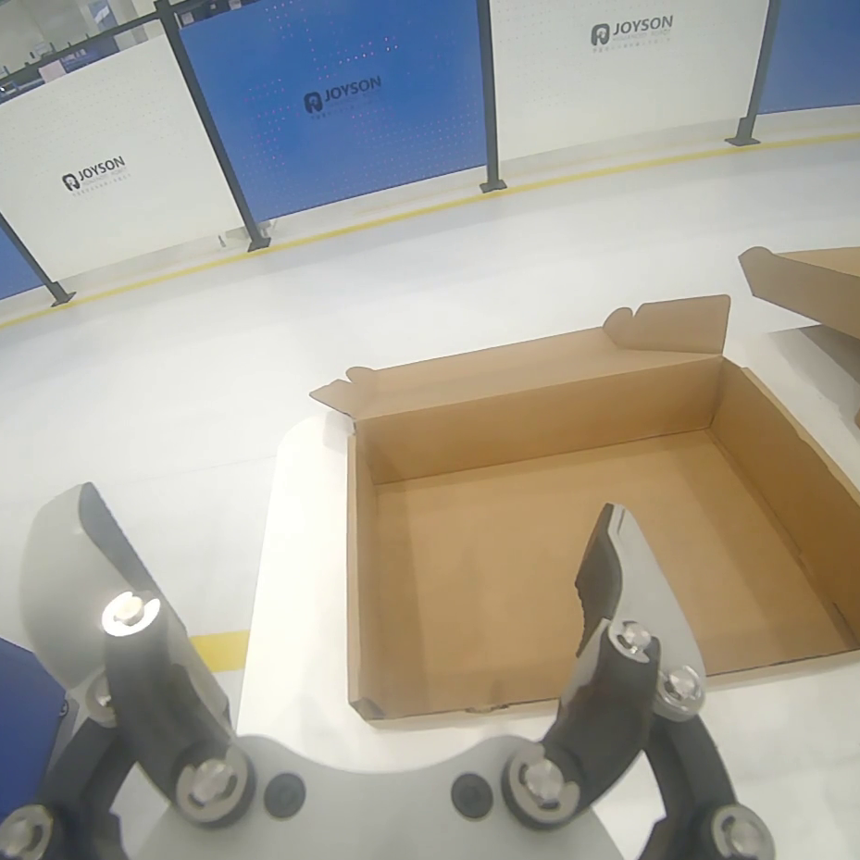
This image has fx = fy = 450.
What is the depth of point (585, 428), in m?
0.38
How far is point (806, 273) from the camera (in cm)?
39.4
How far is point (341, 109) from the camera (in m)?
2.31
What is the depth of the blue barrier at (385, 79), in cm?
238.1
